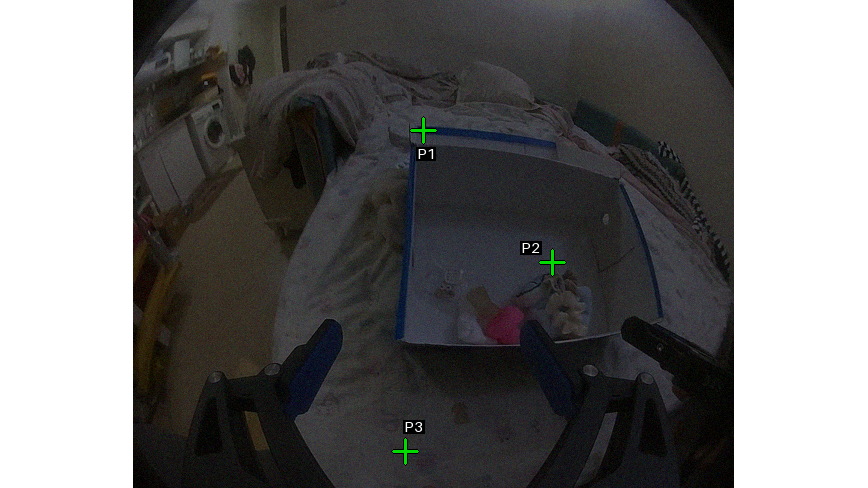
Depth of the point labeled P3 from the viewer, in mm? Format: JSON {"result_mm": 179}
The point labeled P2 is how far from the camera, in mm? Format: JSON {"result_mm": 335}
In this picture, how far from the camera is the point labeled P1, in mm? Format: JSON {"result_mm": 461}
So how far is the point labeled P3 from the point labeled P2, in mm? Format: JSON {"result_mm": 334}
